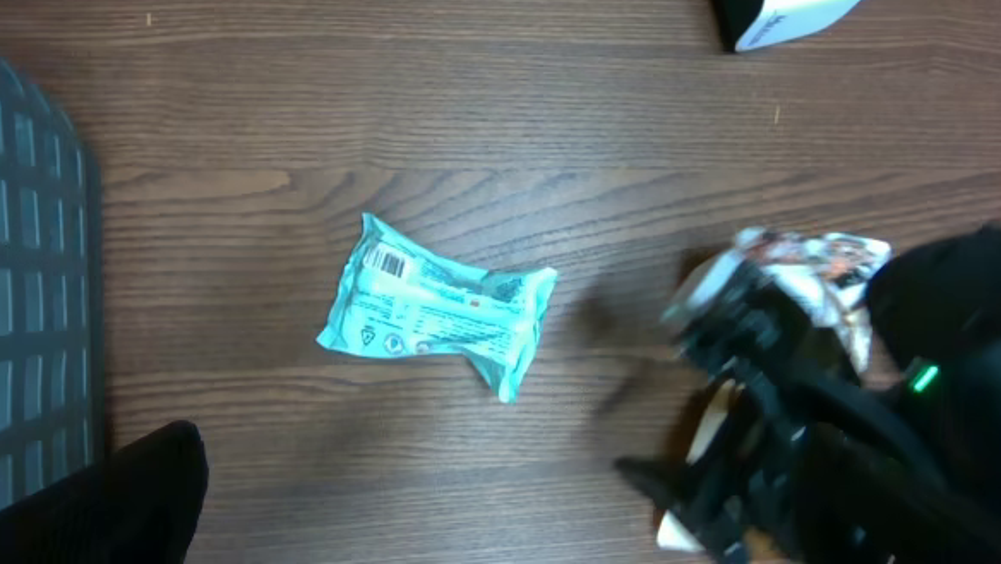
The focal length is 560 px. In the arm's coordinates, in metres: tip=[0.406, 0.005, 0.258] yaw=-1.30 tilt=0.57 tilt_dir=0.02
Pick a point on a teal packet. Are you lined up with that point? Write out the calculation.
Teal packet: at (422, 306)
Spot straight below the gripper: (424, 352)
Offset right in the picture ≈ -0.002 m
Offset up in the picture ≈ 0.027 m
Picture right, in the arm's axes = (cos(yaw), sin(yaw)) = (cos(-1.30), sin(-1.30)) = (0.267, -0.964)
Picture up, in the arm's axes = (-sin(yaw), cos(yaw)) = (0.964, 0.267)
Move = offset right * picture right + offset up * picture up = -0.002 * (0.267, -0.964) + 0.027 * (0.964, 0.267) = (0.025, 0.009) m
New position = tip + move = (0.406, 0.005) + (0.025, 0.009) = (0.431, 0.014) m
Distance to move = sqrt(0.025^2 + 0.009^2) = 0.027 m
Lined up (within 0.02 m)? 0.027 >= 0.02, so no
